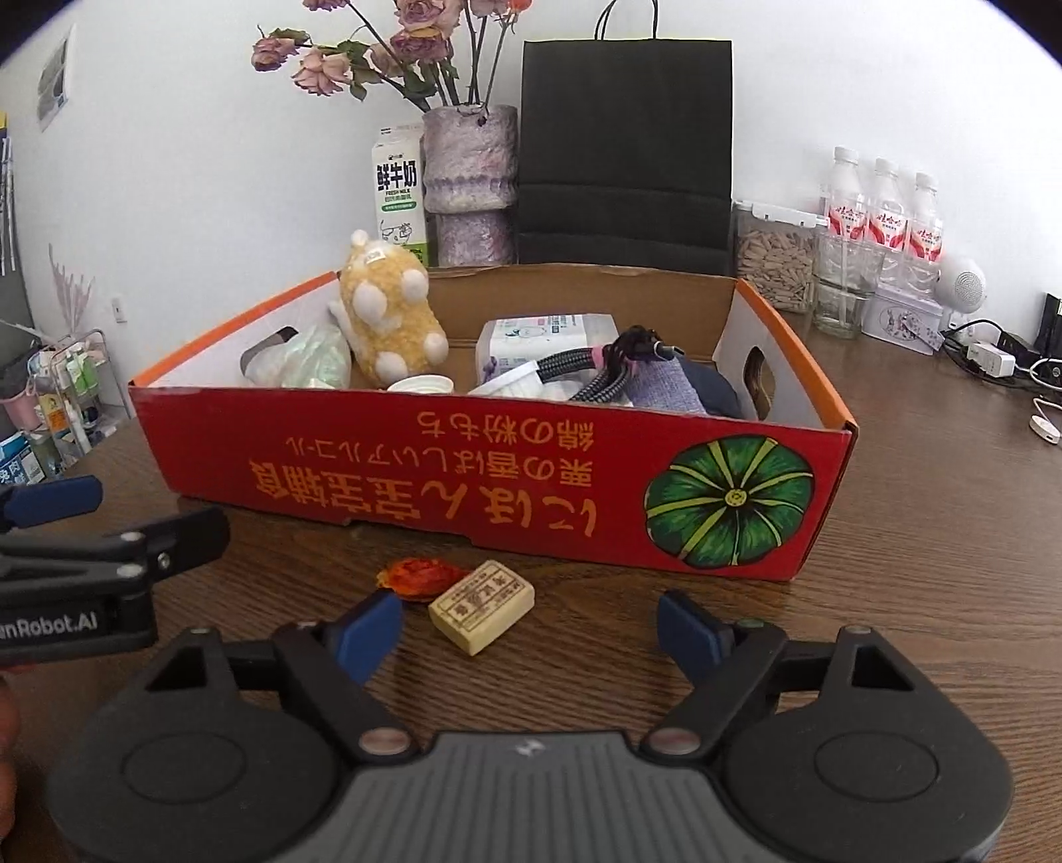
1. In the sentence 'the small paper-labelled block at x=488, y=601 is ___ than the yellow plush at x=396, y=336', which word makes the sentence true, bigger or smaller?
Smaller
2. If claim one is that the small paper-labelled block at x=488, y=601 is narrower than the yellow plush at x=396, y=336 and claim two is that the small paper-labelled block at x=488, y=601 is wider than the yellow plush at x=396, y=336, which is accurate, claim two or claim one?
Claim one
